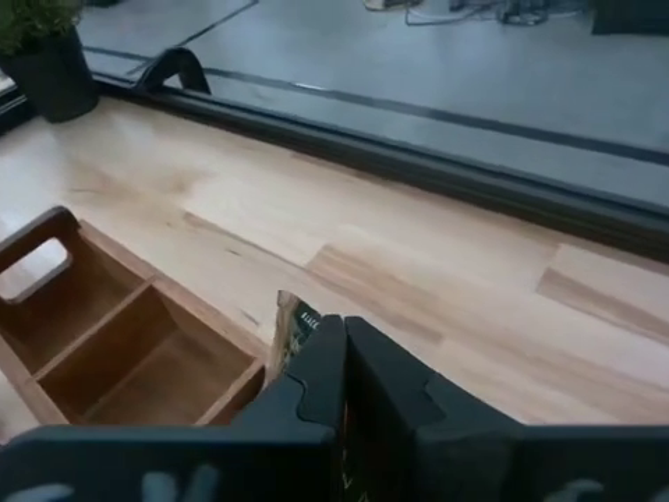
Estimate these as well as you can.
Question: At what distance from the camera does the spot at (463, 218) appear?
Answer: 28.6 cm

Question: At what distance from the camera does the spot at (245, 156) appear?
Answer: 37.1 cm

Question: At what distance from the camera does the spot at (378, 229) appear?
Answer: 28.9 cm

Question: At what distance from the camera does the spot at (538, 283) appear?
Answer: 24.4 cm

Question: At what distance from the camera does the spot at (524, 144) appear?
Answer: 169.1 cm

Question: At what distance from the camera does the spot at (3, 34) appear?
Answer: 36.9 cm

